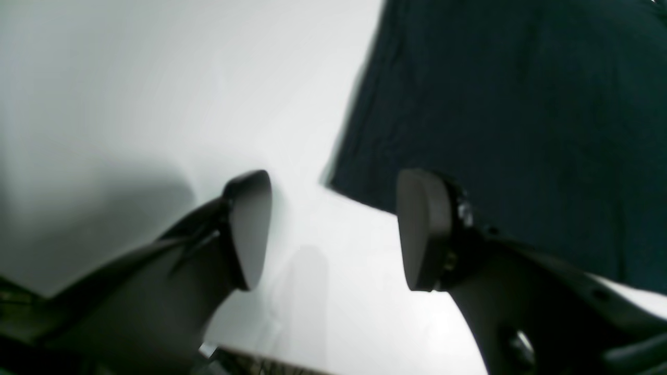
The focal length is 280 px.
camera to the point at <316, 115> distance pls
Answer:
210 millimeters
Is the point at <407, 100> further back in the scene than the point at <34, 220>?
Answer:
yes
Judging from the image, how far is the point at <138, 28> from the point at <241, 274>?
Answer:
237 millimeters
